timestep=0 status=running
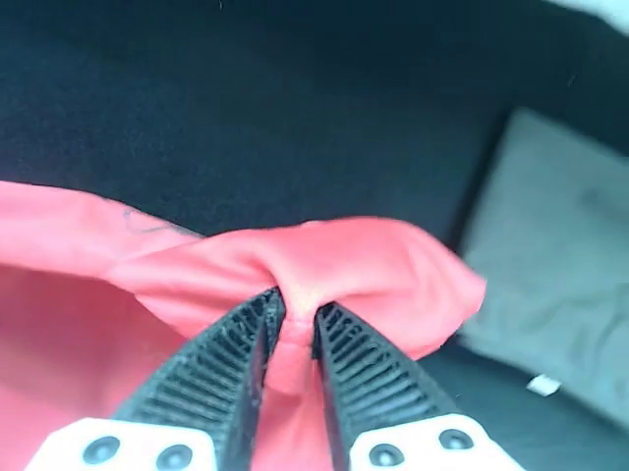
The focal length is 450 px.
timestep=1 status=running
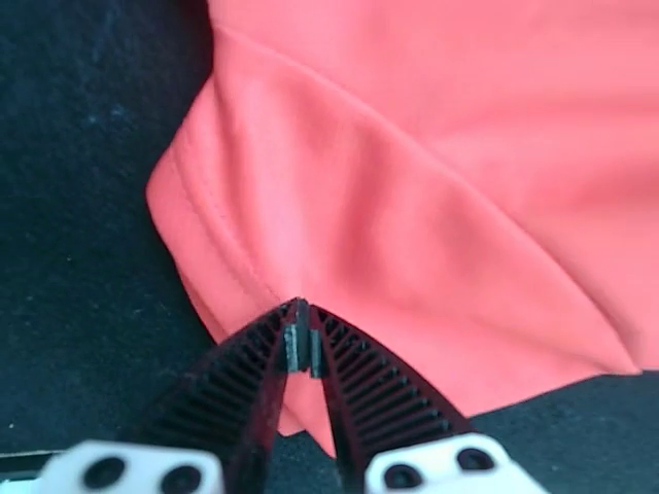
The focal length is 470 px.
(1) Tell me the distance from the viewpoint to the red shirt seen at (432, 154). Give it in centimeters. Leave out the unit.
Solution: 12.4
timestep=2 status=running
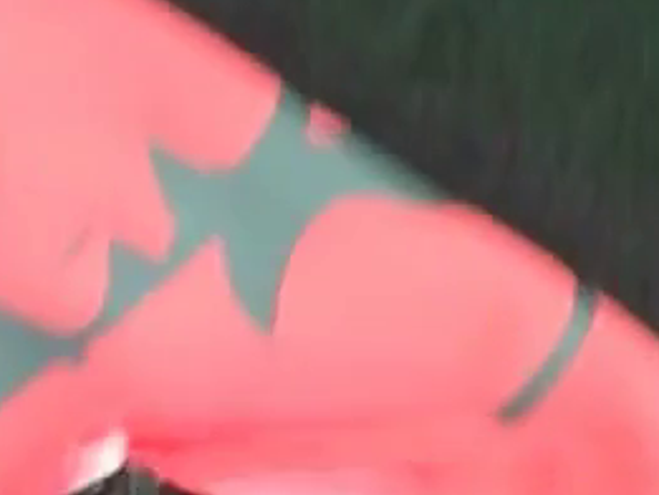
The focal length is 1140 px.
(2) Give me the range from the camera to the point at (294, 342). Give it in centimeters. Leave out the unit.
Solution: 15.8
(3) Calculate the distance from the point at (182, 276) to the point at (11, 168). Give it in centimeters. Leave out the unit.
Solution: 2.8
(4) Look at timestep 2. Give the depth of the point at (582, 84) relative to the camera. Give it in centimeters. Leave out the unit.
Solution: 17.5
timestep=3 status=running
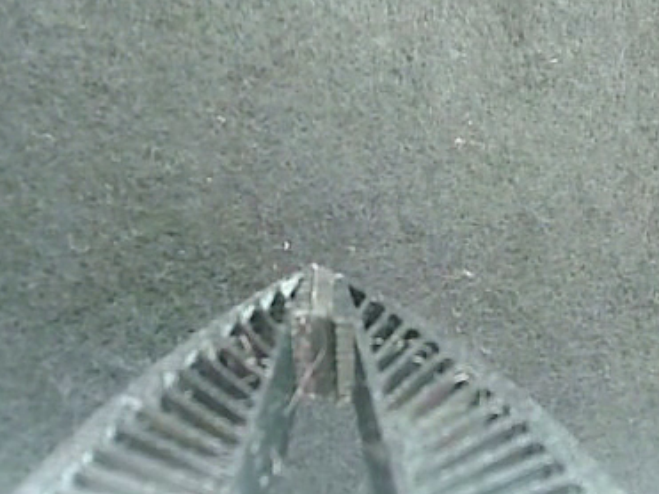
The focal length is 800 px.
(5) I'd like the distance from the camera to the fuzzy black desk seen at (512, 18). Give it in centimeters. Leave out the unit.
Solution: 16.5
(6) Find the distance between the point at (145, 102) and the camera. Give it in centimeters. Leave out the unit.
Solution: 14.8
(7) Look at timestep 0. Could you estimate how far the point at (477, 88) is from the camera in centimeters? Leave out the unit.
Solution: 30.2
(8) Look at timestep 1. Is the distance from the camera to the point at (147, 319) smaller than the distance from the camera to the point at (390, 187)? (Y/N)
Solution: N.
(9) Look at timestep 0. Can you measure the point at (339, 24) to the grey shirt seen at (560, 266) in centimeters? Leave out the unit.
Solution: 20.9
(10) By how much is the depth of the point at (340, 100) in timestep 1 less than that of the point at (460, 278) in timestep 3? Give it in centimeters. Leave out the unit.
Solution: 3.7
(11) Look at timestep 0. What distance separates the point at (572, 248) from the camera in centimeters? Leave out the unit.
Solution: 27.3
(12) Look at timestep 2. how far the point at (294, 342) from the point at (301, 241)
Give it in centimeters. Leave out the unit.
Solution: 1.4
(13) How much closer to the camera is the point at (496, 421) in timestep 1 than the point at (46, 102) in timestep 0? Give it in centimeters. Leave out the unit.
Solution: 12.0
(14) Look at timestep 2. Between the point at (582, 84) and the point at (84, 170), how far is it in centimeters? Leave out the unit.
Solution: 7.4
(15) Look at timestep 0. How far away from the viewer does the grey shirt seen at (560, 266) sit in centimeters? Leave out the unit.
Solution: 26.8
